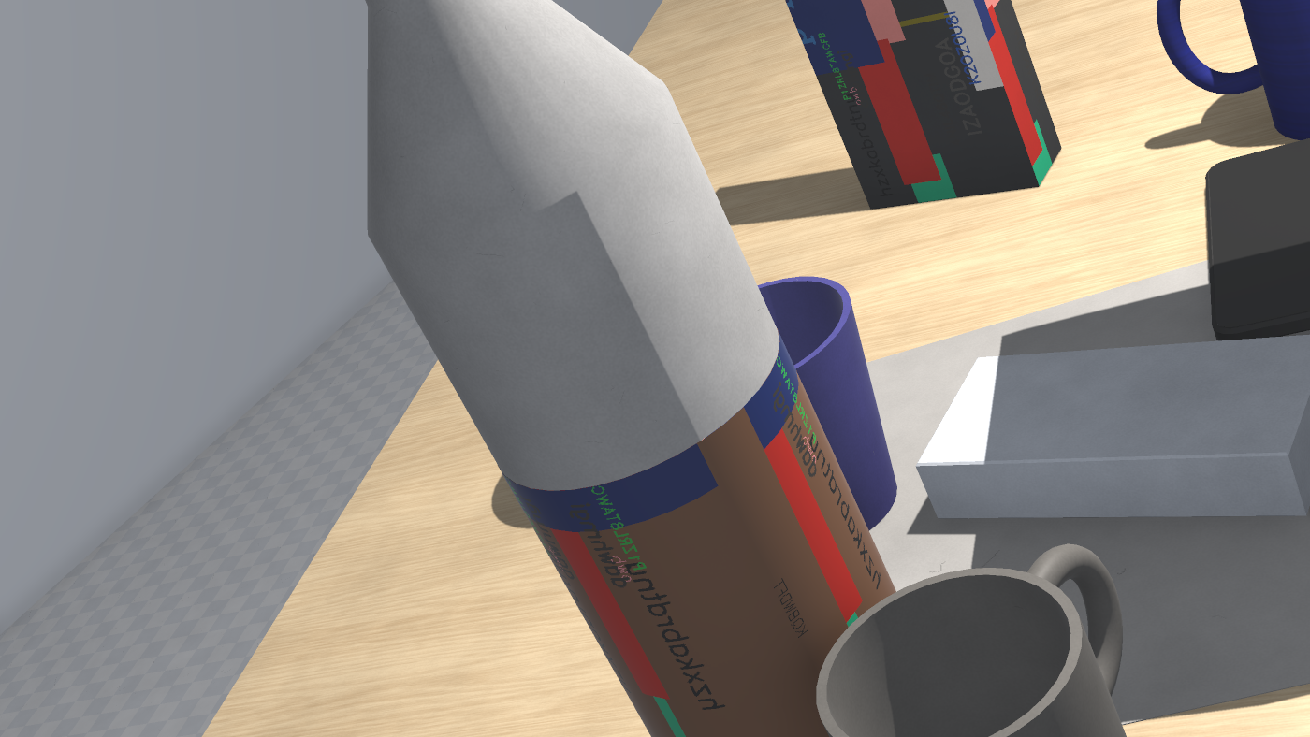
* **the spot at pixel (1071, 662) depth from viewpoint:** 17 inches.
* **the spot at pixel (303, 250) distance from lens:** 128 inches.
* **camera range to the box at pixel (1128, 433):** 24 inches.
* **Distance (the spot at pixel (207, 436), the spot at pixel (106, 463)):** 8 inches.
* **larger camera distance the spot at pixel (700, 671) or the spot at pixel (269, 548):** The spot at pixel (269, 548).
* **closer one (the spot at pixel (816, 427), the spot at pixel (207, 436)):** The spot at pixel (816, 427).
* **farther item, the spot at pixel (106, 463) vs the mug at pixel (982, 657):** The spot at pixel (106, 463).
